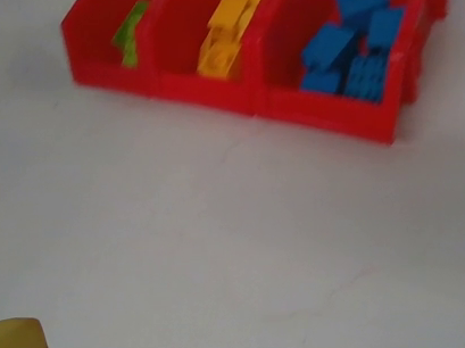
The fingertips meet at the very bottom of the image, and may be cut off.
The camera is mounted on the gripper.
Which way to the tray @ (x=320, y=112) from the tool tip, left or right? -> right
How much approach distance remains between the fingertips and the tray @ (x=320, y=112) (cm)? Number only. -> 26.9
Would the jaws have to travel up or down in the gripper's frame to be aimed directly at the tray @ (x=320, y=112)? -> down
